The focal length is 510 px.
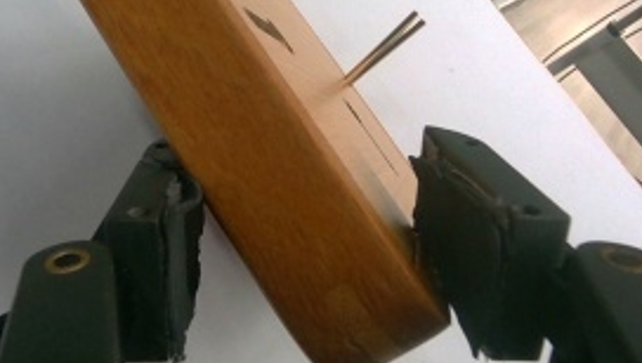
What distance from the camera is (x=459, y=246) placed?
0.087m

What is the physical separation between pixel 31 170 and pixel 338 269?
0.122 meters

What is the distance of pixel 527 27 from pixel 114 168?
2.489m

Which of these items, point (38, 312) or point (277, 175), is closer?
point (38, 312)

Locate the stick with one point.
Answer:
[383,45]

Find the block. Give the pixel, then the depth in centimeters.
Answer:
(241, 95), 7.7 centimeters

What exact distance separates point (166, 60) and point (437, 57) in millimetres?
286

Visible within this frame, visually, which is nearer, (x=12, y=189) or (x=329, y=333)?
(x=329, y=333)

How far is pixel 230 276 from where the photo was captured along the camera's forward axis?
0.592 ft

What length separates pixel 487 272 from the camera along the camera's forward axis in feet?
0.260

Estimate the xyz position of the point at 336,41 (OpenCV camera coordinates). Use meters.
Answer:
(0.008, -0.078, 0.281)

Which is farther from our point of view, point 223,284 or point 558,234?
point 223,284

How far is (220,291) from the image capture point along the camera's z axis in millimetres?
176

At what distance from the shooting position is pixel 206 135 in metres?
0.078

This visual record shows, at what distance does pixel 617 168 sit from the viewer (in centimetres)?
41.8

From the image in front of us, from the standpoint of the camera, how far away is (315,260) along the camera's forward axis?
0.261ft

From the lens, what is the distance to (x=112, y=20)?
0.076m

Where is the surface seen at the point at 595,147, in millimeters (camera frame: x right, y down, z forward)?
(210, -27, 416)
